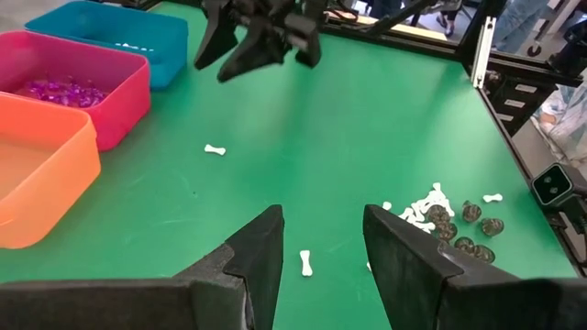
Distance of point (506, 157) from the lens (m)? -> The camera is 0.445 m from point (506, 157).
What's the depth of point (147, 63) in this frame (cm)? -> The depth is 36.7 cm.
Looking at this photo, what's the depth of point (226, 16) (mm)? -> Roughly 341 mm from the viewpoint.
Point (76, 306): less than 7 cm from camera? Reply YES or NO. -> YES
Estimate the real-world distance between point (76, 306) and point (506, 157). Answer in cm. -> Around 53.6 cm.
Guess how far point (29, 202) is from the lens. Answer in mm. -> Point (29, 202) sits about 230 mm away.
